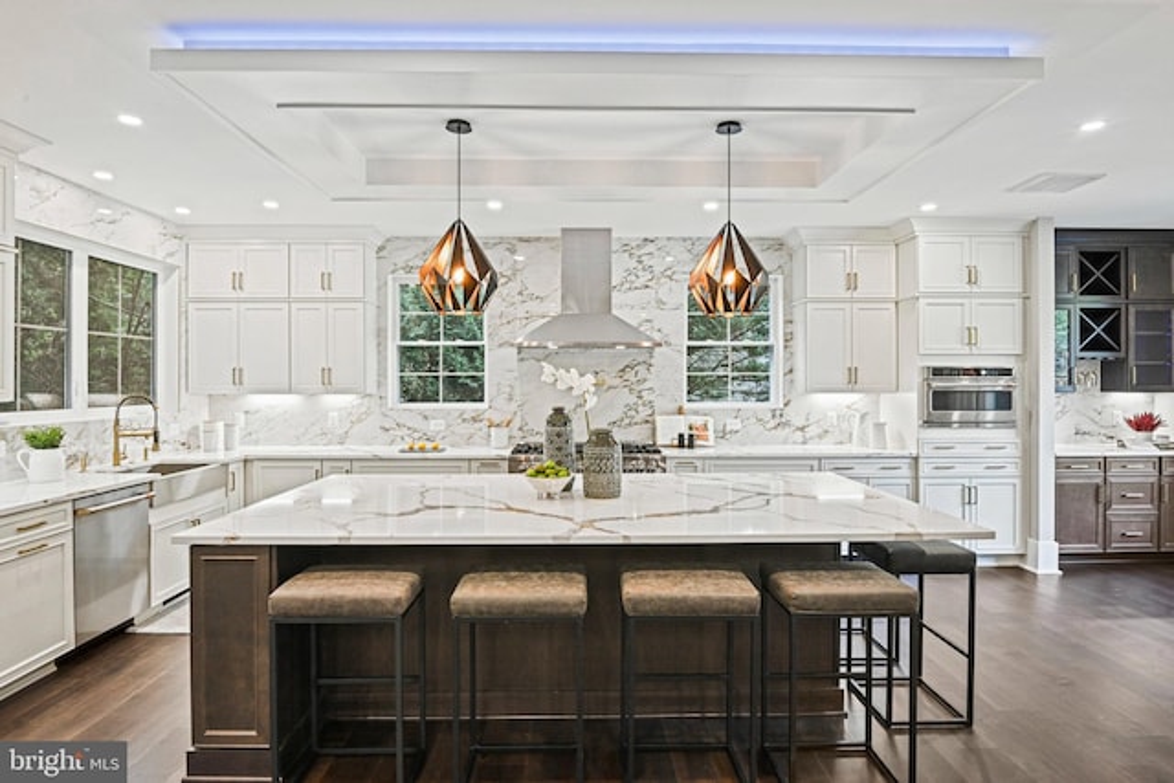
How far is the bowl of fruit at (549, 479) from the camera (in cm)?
322.7
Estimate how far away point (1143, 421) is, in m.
6.098
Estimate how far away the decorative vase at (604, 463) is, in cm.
327.3
